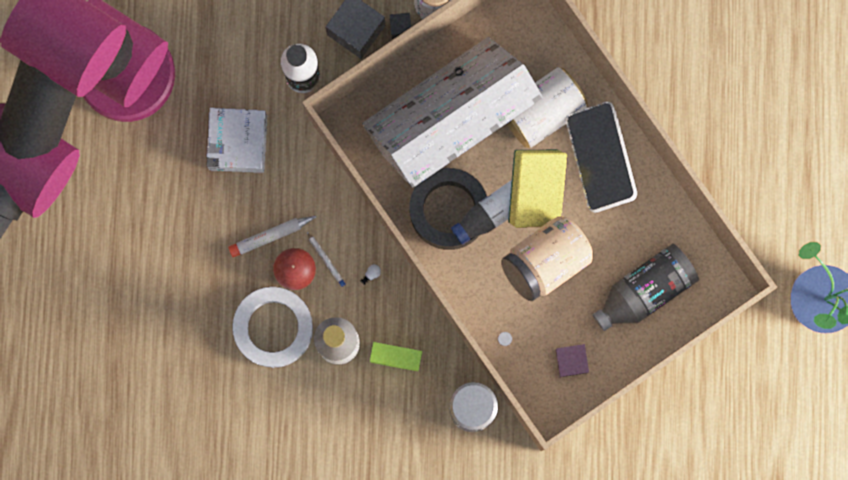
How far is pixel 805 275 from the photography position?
3.189m

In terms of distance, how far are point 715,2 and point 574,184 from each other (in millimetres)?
345

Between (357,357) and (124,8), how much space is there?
0.625 m

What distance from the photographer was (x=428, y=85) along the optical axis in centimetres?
325.6

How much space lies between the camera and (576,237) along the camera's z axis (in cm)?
312.7

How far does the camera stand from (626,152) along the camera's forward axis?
3.297 metres

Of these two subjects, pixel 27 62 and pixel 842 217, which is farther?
pixel 842 217

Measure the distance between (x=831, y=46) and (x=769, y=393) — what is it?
52.3 cm

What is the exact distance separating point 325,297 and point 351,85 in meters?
0.312

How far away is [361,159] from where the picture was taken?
3.297 metres

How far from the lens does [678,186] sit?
3291mm

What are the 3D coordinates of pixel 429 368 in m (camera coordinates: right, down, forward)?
(0.008, 0.187, 3.265)

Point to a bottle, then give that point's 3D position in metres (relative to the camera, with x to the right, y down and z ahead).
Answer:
(336,340), at (-0.122, 0.140, 3.115)

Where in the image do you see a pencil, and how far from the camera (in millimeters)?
(326,260), 3275 millimeters

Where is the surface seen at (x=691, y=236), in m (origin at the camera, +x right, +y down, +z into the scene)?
(0.392, -0.005, 3.282)

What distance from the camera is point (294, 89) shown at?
10.825 feet

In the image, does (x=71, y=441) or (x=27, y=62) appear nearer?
(x=27, y=62)

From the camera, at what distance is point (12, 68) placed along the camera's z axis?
10.884 ft
